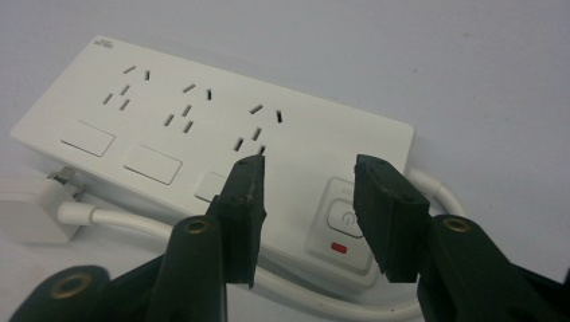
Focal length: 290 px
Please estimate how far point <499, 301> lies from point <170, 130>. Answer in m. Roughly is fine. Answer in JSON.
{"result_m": 0.15}
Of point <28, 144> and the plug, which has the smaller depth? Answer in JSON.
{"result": "plug"}
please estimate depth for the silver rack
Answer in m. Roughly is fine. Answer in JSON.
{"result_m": null}
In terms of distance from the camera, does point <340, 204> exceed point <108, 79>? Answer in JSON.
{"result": false}
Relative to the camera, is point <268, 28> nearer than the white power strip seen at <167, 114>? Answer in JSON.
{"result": false}
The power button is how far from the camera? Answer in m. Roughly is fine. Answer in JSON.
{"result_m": 0.13}
